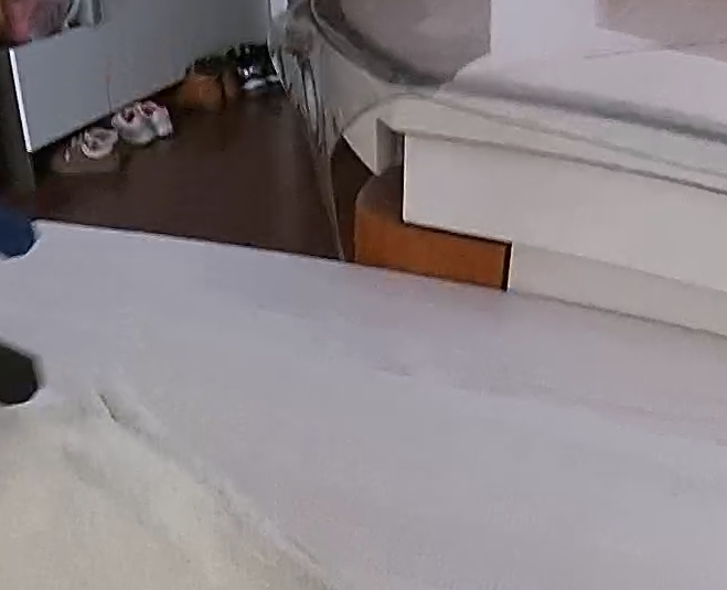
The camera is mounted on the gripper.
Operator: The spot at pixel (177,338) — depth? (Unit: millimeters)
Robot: 323 millimeters
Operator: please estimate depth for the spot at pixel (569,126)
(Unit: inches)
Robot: 12.0 inches
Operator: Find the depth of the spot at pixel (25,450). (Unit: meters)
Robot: 0.233 meters
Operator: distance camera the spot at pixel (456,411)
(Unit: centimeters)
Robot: 28.4 centimeters
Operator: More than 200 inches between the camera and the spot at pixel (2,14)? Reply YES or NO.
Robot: NO
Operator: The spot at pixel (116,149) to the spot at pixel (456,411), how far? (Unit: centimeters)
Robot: 228.0 centimeters
